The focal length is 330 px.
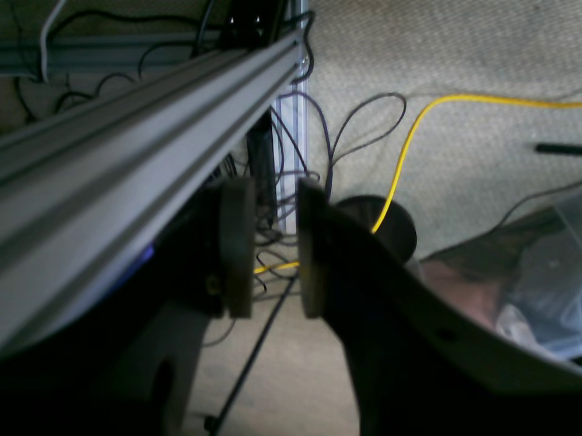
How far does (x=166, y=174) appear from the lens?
0.180 meters

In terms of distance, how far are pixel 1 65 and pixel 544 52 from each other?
1034 mm

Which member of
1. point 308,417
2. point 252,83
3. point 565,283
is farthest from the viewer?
point 308,417

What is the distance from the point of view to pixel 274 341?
1.071m

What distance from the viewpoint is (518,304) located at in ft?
1.894

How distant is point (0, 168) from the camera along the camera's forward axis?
11.6cm

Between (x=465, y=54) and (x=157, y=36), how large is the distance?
0.524 m

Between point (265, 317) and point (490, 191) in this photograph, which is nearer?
point (490, 191)

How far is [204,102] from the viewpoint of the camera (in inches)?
8.72

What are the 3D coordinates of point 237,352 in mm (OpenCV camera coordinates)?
(-185, 465, 1141)

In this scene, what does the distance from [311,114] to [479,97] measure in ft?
0.917

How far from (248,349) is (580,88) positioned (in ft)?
3.452

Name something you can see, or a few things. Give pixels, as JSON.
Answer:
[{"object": "yellow cable", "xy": [490, 99]}]

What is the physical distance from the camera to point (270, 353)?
1.116m

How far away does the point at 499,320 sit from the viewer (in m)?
0.585

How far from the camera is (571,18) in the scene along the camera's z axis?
19.22 inches

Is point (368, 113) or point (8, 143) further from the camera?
point (368, 113)

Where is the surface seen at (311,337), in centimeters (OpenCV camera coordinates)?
(6.1, 36.9, 102.8)
